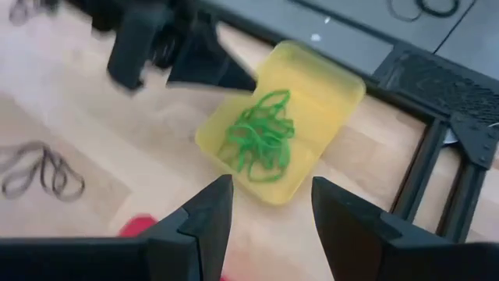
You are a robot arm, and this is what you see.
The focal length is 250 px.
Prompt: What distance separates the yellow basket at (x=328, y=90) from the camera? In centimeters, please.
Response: Around 35.2 cm.

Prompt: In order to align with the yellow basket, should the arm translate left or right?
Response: Right, that's it.

